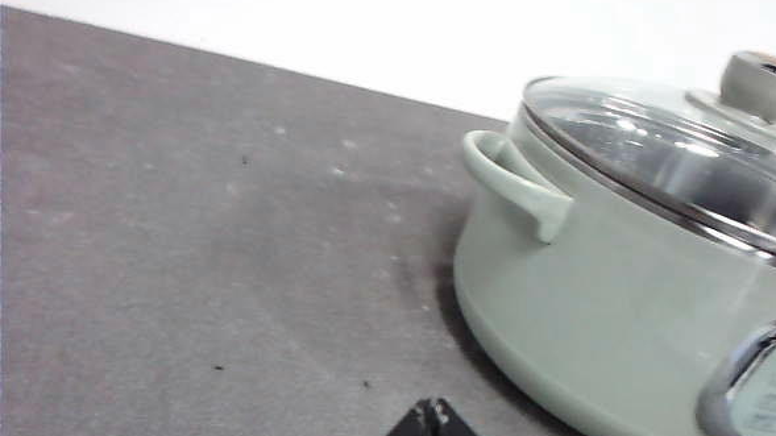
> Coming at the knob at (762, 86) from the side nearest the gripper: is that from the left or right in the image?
left
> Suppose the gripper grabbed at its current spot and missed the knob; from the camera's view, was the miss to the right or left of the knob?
left
